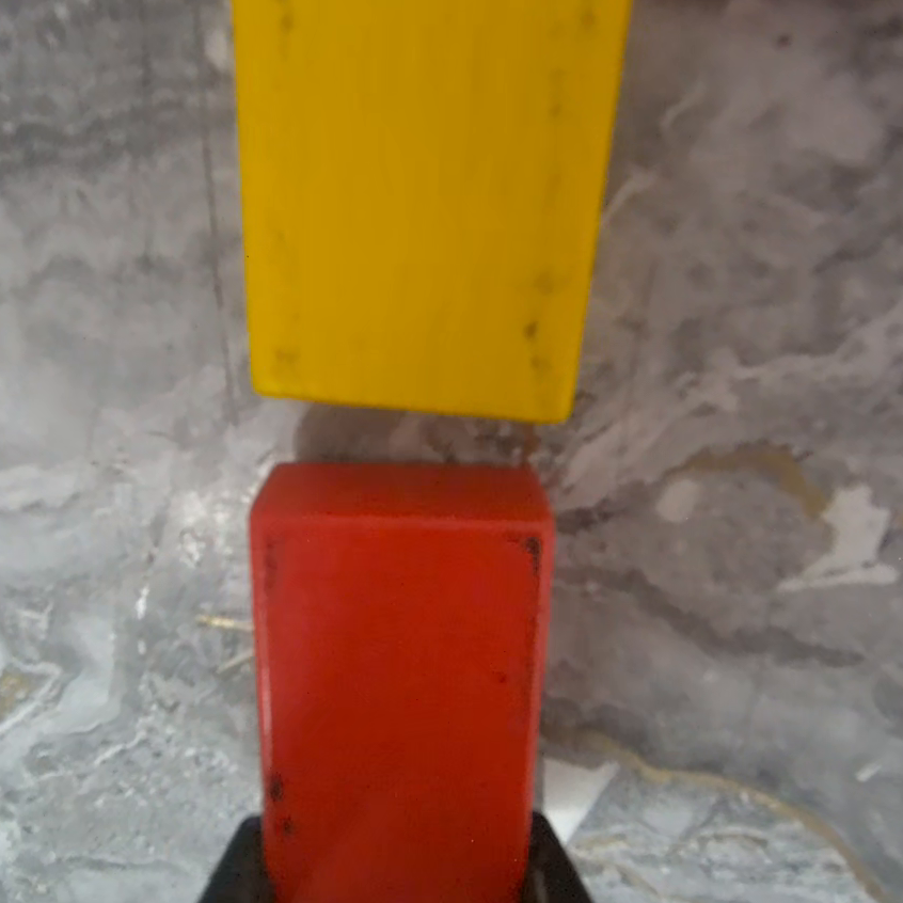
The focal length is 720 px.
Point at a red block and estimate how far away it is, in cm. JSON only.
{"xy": [399, 555], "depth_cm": 6.9}
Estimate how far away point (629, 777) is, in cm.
9.8
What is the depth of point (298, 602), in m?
0.071
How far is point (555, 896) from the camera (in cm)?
7.8
